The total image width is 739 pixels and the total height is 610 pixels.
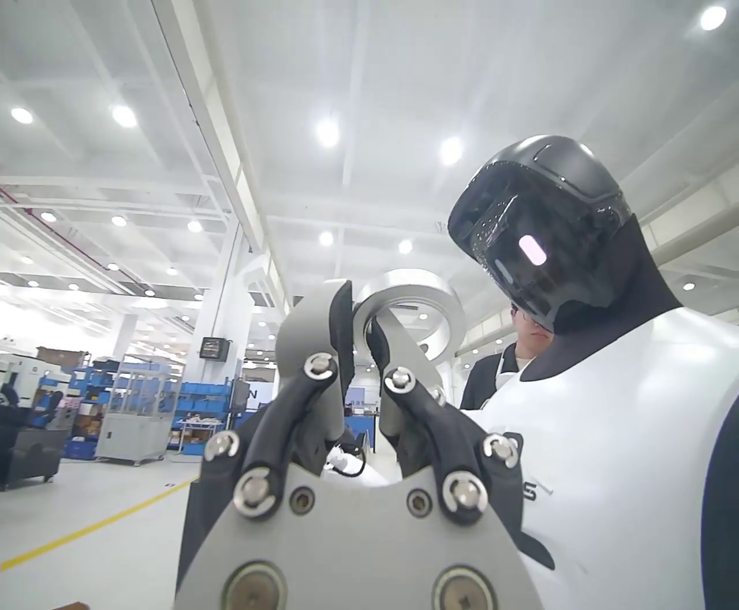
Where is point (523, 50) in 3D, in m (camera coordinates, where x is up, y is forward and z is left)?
(3.114, 3.071, -1.985)

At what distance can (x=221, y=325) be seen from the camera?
5947 millimetres

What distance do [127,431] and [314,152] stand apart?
19.382ft

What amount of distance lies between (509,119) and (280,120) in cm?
332.9

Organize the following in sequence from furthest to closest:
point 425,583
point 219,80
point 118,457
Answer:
point 118,457 → point 219,80 → point 425,583

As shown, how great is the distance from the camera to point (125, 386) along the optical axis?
5.25 metres

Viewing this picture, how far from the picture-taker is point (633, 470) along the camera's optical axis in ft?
0.52

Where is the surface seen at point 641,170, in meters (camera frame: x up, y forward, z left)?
(2.249, 4.117, -4.610)

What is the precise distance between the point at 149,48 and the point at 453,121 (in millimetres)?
3964

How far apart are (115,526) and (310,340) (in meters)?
3.83

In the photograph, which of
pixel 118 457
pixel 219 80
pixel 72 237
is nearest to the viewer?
pixel 219 80

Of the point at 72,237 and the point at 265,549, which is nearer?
the point at 265,549

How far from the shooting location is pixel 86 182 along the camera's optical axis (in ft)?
14.58

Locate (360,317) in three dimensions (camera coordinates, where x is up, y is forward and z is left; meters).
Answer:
(-0.004, 0.120, 0.000)

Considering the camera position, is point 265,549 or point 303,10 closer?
point 265,549

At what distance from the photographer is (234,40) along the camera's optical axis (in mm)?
3123

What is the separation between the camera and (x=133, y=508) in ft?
9.35

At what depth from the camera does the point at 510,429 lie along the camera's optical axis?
0.822 feet

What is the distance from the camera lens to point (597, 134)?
3789 mm

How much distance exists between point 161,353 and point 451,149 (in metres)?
8.72

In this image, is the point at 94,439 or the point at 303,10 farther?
the point at 94,439

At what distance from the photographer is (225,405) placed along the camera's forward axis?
5.95 metres

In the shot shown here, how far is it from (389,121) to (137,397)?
21.861 ft
